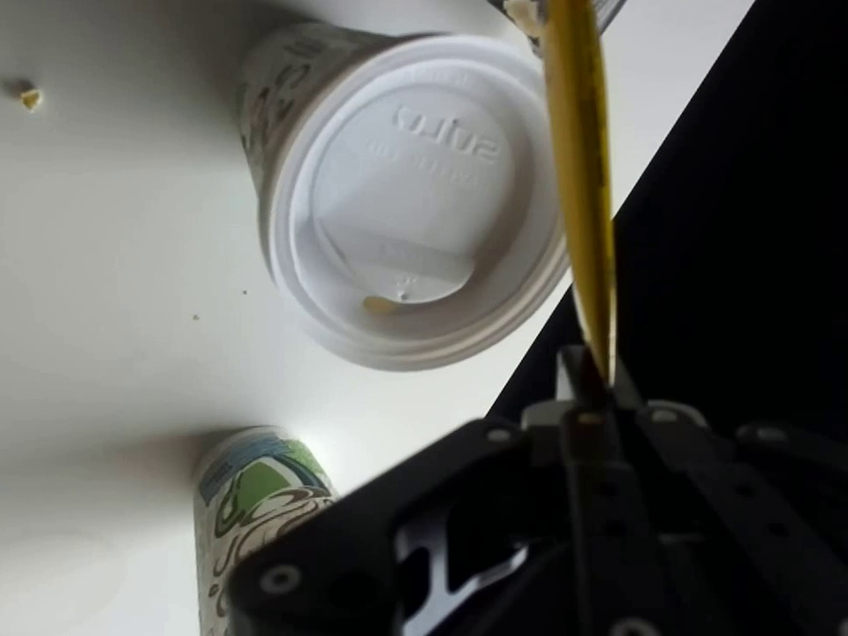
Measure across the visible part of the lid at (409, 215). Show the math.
Real span ≈ 8.8 cm
Edge pixels: (389, 49), (429, 367)
Span in the image = √((429 - 389)² + (367 - 49)²) = 321 px
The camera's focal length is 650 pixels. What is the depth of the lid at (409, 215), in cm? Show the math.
Distance from the camera = focal length · real span / span in the image = 650 · 8.8 / 321 = 17.8 cm
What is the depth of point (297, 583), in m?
0.085
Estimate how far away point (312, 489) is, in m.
0.288
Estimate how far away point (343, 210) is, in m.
0.170
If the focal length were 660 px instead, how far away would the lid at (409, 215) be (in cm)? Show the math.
Distance from the camera = focal length · real span / span in the image = 660 · 8.8 / 321 = 18.1 cm
